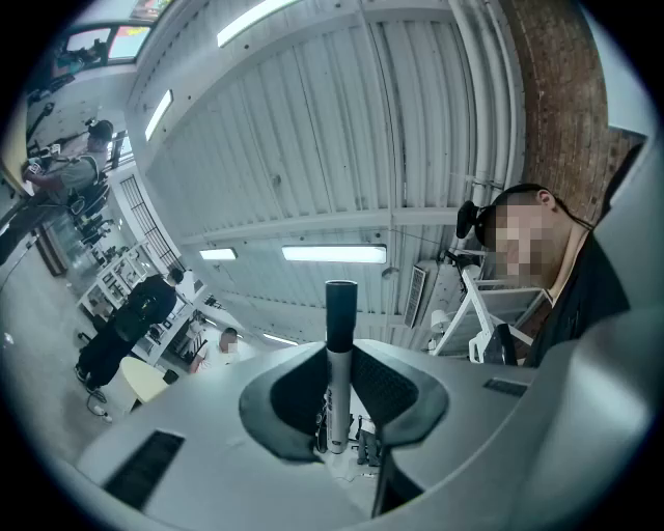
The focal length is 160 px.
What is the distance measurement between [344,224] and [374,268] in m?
0.809

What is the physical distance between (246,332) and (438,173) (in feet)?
23.462

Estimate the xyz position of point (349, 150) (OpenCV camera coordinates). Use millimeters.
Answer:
(132, -1037, 1276)

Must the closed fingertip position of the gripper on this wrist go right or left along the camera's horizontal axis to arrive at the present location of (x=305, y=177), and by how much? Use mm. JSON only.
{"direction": "left", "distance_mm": 320}

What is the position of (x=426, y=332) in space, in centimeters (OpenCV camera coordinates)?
(188.2, 144.3, 278.0)

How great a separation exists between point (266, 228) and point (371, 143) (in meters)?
1.534

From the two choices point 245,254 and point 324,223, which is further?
point 245,254

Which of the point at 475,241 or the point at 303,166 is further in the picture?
the point at 303,166

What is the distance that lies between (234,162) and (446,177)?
2367 mm

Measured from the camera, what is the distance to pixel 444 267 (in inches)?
55.68

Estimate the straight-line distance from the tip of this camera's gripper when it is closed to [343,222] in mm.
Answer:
1535

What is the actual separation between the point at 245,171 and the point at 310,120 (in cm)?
101.2

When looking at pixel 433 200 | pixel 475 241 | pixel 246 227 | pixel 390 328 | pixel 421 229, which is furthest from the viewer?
pixel 390 328

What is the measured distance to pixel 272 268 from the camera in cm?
267.5

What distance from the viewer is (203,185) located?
1.869m

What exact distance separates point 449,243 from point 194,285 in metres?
9.572

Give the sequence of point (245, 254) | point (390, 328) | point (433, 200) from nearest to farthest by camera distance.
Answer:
point (433, 200)
point (245, 254)
point (390, 328)

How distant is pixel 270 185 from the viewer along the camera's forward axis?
1.676 meters

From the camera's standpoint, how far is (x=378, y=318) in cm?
266.2

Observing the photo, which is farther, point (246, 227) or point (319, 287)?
point (319, 287)

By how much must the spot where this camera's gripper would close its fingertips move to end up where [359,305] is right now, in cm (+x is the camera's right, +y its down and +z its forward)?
(42.9, 71.9, 259.7)

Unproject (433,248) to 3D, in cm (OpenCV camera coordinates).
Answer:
(116.2, -16.2, 167.4)

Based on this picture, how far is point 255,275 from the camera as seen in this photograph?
2982 mm

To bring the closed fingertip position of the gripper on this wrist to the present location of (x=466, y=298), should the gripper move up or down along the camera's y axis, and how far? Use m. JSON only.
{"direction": "down", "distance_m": 0.159}

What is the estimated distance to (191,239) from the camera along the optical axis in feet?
8.669

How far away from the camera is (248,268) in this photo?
2886mm

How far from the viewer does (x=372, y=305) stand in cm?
260.2
